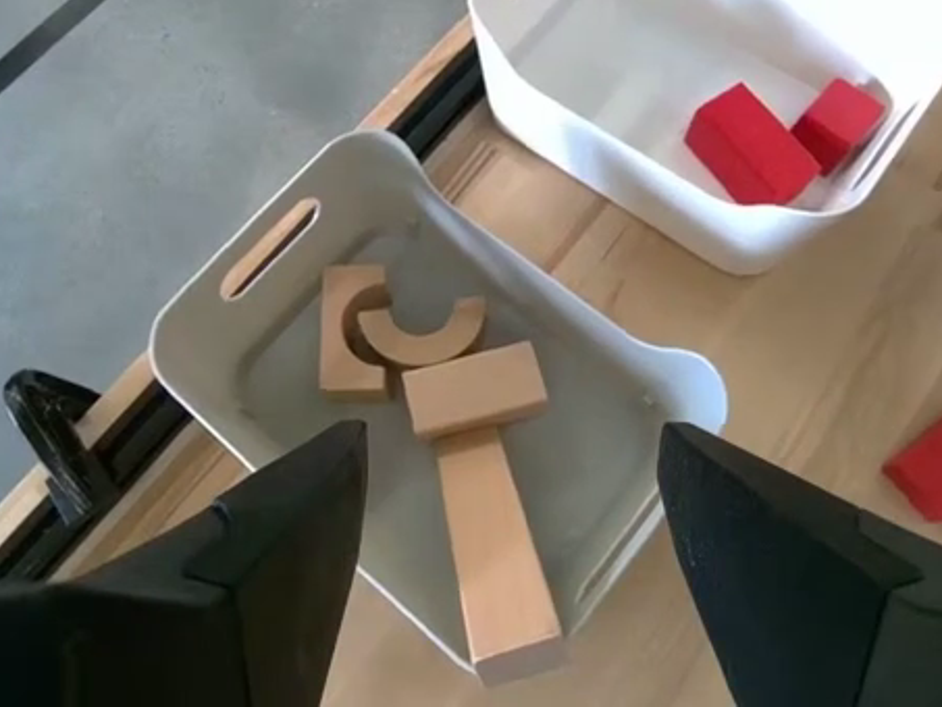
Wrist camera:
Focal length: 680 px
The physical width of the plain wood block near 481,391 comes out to 0.032 m.
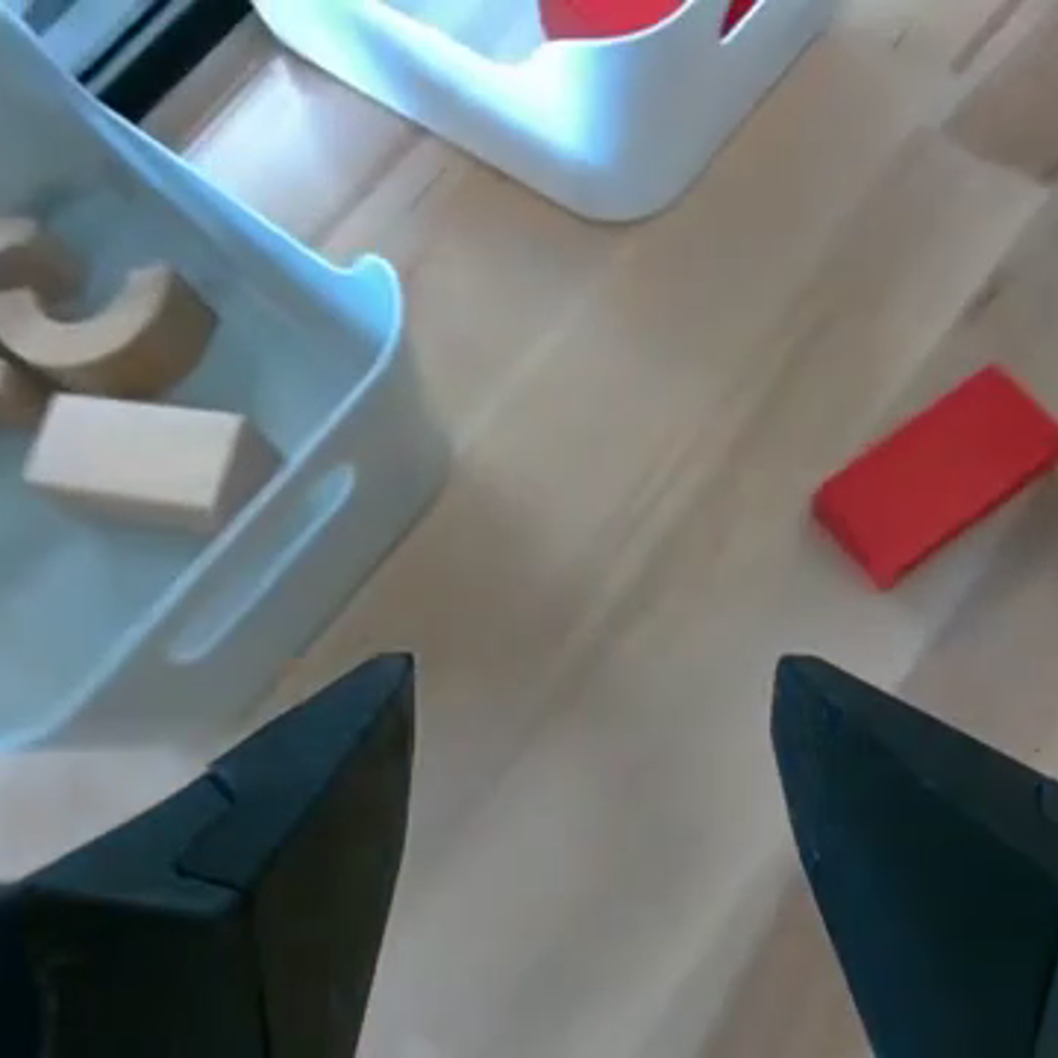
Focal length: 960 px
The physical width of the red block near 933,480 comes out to 0.030 m.
